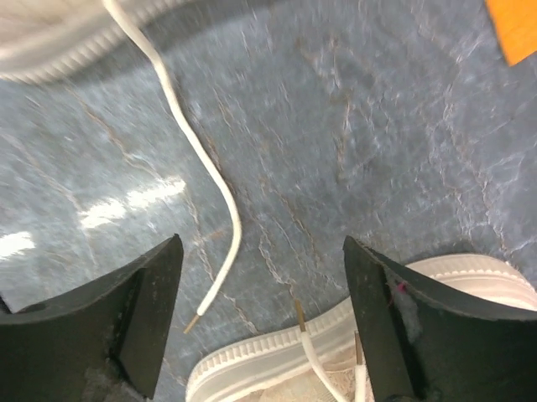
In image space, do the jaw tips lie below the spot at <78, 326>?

No.

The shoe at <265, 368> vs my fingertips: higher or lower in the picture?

Lower.

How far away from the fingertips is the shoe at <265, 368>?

Approximately 10.8 cm.

